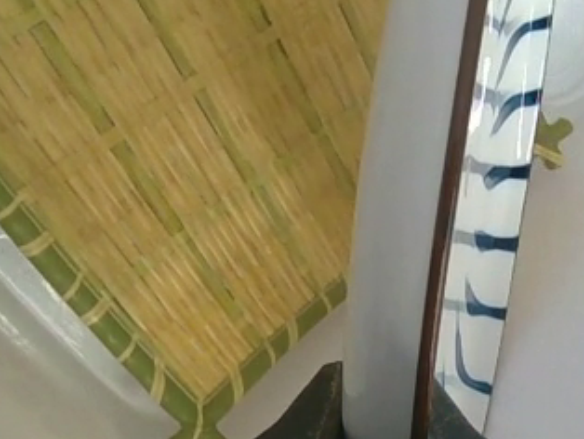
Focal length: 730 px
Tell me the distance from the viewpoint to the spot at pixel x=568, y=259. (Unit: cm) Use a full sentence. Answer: As far as I can tell, the spot at pixel x=568, y=259 is 29.9 centimeters from the camera.
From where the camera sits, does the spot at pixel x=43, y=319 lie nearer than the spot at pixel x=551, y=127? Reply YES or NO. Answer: YES.
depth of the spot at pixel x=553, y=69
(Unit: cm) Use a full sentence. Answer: From the lens, the spot at pixel x=553, y=69 is about 34.2 centimeters away.
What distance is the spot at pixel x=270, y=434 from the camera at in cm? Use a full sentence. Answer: The camera is separated from the spot at pixel x=270, y=434 by 10.5 centimeters.
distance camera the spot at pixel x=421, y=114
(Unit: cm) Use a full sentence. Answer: Seen from the camera, the spot at pixel x=421, y=114 lies at a depth of 9.1 centimeters.
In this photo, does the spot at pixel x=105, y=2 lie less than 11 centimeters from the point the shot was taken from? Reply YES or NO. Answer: NO.
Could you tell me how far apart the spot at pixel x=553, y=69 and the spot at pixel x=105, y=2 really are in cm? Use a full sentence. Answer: In the real scene, the spot at pixel x=553, y=69 and the spot at pixel x=105, y=2 are separated by 20.5 centimeters, point to point.
